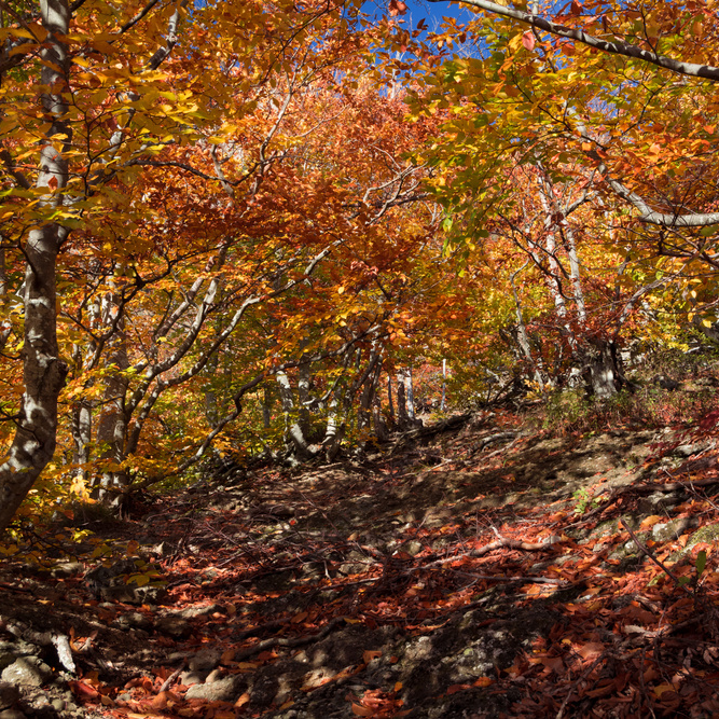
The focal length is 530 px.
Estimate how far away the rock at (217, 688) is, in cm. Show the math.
Edge pixels: (187, 689), (242, 689)
Real size ≈ 37.2 cm
Apparent size = 242 - 187 = 55 px
Depth = focal length · real size / apparent size = 530 · 37.2 / 55 = 358.5 cm
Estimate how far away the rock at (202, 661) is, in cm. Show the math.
Edge pixels: (187, 660), (220, 659)
Real size ≈ 25.1 cm
Apparent size = √((220 - 187)² + (660 - 659)²) = 33 px
Depth = focal length · real size / apparent size = 530 · 25.1 / 33 = 403.1 cm
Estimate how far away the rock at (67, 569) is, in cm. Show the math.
Edge pixels: (51, 571), (84, 567)
Real size ≈ 35.3 cm
Apparent size = √((84 - 51)² + (571 - 567)²) = 33 px
Depth = focal length · real size / apparent size = 530 · 35.3 / 33 = 566.9 cm
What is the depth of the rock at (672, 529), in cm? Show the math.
Edge pixels: (652, 535), (697, 523)
Real size ≈ 37.5 cm
Apparent size = √((697 - 652)² + (535 - 523)²) = 47 px
Depth = focal length · real size / apparent size = 530 · 37.5 / 47 = 422.9 cm
